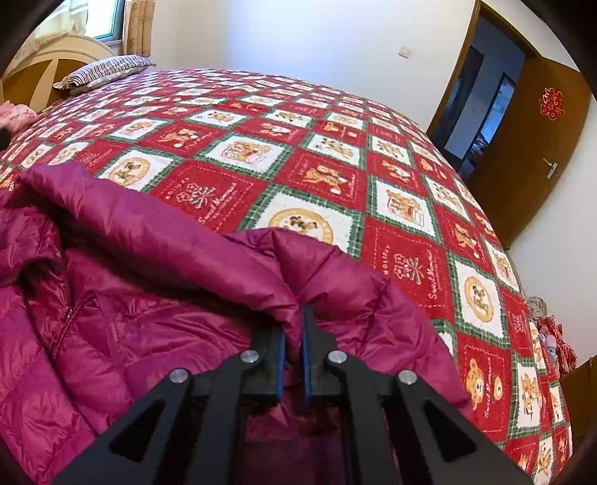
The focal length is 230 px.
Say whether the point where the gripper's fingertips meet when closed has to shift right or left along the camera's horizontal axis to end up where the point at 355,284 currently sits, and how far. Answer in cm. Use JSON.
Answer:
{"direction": "right", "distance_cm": 3.4}

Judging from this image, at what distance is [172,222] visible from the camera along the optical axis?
0.106 m

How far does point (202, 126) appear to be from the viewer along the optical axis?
27.7cm

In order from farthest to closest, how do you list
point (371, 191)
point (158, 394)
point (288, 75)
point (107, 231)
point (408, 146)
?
point (288, 75) → point (408, 146) → point (371, 191) → point (107, 231) → point (158, 394)

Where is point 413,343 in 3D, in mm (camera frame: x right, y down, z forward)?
(62, 45, 98)

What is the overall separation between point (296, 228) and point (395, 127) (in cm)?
54.2

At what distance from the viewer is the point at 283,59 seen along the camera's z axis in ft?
4.490

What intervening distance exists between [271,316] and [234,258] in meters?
0.033

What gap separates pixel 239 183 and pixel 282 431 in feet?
0.652

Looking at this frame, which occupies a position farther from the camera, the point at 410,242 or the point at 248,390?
the point at 410,242

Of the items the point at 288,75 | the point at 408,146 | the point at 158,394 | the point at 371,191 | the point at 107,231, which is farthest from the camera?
the point at 288,75

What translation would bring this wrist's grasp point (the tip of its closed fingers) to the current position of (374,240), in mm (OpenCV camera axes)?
(71, -49, 61)

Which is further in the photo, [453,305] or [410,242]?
[410,242]

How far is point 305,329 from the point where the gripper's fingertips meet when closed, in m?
0.038

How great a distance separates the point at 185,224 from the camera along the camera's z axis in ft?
0.356

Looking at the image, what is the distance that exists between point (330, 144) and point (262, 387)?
1.077 feet

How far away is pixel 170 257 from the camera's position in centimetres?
9.9

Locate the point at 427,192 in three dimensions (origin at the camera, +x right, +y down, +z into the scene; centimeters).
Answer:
(19.9, -9.1, 28.3)

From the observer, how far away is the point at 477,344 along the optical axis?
13.6cm

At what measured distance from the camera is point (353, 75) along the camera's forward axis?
137.8 cm

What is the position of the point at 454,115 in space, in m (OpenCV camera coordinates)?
(2.549, -2.178, 2.391)

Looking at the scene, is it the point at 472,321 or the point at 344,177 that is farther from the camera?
the point at 344,177

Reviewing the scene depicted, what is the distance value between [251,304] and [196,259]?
0.109ft

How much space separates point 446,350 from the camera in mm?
96

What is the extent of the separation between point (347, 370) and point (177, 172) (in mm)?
224

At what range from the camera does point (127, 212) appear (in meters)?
0.100

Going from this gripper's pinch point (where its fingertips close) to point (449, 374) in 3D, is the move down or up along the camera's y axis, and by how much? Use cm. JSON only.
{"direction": "down", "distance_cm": 2.4}
